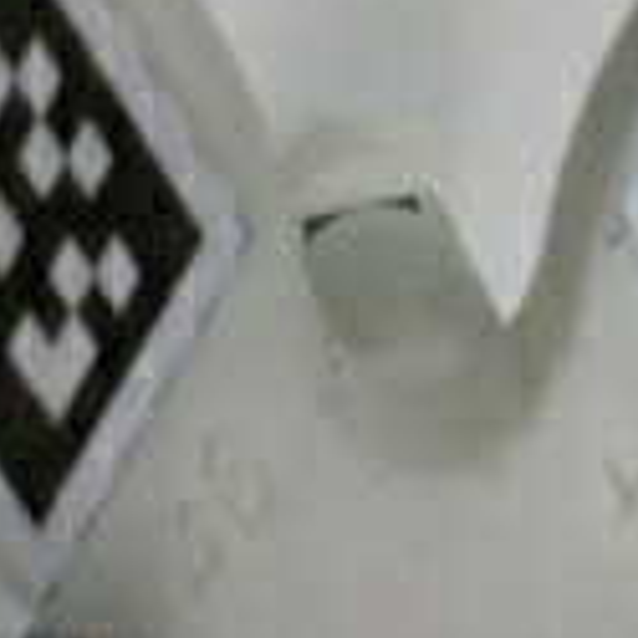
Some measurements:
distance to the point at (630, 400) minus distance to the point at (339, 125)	-108 mm
